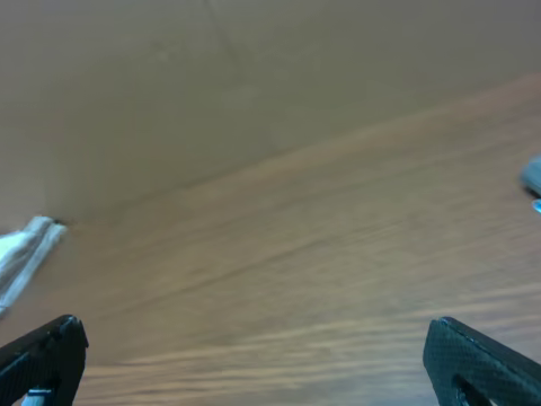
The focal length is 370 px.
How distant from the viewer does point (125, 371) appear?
1.234 feet

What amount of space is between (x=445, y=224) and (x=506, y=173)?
98 millimetres

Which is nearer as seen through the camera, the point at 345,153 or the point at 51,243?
the point at 345,153

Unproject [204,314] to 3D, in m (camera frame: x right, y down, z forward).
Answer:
(-0.073, 0.122, 0.401)

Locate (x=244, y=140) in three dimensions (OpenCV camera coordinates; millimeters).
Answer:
(-47, -109, 637)

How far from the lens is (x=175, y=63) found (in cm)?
56.2

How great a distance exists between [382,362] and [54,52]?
24.39 inches

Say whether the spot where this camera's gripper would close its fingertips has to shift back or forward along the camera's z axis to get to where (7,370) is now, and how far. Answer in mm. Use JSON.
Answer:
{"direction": "back", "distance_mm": 31}

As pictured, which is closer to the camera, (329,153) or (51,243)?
(329,153)

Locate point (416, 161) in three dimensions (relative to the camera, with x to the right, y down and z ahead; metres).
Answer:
(0.189, -0.053, 0.481)

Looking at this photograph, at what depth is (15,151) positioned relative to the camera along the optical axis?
665 mm

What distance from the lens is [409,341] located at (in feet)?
0.954

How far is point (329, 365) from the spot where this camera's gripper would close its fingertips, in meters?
0.232

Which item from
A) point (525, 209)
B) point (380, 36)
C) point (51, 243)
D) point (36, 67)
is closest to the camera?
point (525, 209)

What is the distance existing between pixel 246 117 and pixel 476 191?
36.2 cm

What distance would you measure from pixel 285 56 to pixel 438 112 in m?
0.246

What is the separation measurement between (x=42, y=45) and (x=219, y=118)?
0.969 feet

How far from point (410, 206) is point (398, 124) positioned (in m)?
0.208

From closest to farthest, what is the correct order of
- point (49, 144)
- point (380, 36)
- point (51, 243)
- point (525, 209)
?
point (525, 209) → point (380, 36) → point (49, 144) → point (51, 243)

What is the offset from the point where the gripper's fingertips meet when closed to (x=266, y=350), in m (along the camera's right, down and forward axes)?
(0.001, 0.100, 0.239)

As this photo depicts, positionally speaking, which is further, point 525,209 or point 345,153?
point 345,153

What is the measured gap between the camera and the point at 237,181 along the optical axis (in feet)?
2.087

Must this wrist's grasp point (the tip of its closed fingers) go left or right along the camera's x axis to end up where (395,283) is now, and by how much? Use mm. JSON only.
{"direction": "right", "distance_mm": 118}

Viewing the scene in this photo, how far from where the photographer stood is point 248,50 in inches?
21.60

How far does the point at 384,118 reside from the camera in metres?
0.603

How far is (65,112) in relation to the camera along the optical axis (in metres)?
0.615

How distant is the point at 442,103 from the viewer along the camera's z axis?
578 mm
